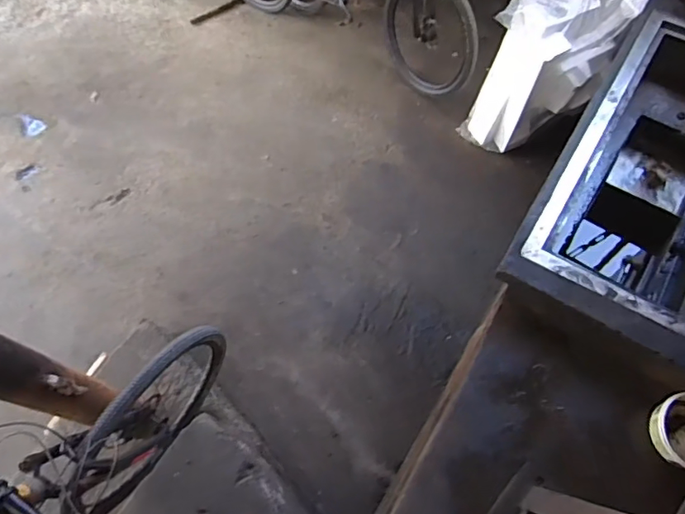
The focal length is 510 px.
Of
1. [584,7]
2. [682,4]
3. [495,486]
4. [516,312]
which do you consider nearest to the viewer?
[495,486]

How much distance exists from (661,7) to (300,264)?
2.094 meters

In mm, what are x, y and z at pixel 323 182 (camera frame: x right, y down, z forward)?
(-106, -431, 2953)

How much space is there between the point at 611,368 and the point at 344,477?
3.991 feet

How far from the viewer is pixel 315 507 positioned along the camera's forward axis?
216.9 cm

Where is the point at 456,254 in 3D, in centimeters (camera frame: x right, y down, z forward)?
(59.4, -0.9, 261.5)

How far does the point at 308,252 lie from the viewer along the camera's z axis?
9.708 feet

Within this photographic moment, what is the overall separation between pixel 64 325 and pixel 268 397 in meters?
1.007

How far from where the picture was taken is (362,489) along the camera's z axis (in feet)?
7.070

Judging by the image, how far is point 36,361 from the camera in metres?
1.381

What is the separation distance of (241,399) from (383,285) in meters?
0.905

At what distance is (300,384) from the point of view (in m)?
2.421

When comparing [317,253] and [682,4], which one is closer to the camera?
[682,4]

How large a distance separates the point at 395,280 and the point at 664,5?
1711 millimetres

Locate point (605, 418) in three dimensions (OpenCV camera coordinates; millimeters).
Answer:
(805, 495, 1526)

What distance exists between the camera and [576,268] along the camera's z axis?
150.5 cm

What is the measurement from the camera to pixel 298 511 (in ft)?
5.821

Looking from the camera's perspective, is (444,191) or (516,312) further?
(444,191)

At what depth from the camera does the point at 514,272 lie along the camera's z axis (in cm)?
155.3

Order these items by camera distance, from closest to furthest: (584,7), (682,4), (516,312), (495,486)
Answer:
(495,486) → (516,312) → (682,4) → (584,7)

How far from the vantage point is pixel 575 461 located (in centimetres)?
141.3

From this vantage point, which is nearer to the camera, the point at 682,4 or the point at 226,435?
the point at 226,435

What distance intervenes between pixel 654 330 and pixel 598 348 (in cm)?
15.6
